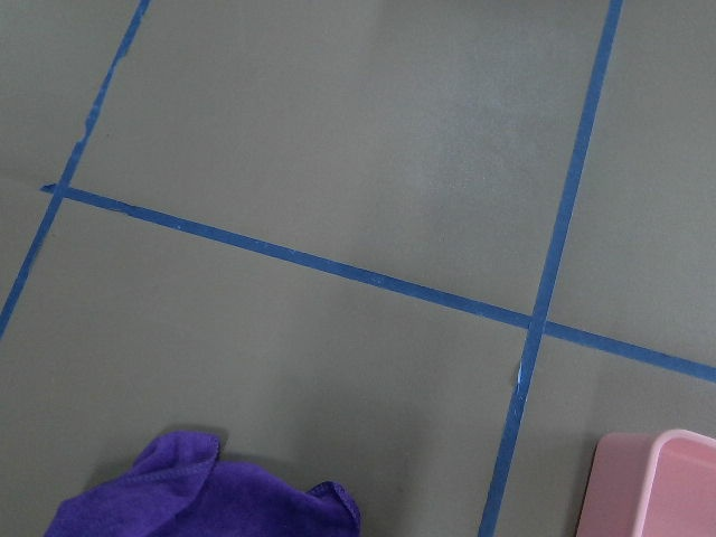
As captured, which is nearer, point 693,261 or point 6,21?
point 693,261

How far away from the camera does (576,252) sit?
1.260 feet

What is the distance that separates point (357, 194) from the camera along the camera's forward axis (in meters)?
0.411

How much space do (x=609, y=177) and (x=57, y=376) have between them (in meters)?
0.453

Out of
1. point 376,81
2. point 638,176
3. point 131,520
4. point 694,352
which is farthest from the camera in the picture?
point 376,81

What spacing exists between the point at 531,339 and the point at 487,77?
213 millimetres

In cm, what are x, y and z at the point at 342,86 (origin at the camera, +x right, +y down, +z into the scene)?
(-1.4, -15.1, 43.3)

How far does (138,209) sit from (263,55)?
16.9cm

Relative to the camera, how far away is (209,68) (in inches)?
17.68

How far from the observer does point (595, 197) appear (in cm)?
39.2

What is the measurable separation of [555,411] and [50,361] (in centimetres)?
38.3

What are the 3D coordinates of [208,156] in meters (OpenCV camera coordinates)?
(-0.126, -0.092, 0.431)

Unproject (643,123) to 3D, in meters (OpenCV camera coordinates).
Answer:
(0.220, -0.111, 0.400)

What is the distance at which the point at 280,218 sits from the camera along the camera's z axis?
0.413m

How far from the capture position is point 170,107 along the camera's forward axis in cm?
44.4

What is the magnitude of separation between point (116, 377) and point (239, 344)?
0.099 meters

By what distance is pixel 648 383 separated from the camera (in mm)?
359

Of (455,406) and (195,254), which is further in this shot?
(195,254)

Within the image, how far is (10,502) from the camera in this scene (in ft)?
1.265

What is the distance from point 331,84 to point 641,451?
13.56 inches

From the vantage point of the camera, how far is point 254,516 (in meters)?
0.363

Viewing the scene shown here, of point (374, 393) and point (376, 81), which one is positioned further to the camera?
point (376, 81)

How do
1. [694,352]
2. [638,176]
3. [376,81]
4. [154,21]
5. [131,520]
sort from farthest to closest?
[154,21] > [376,81] > [638,176] > [694,352] > [131,520]
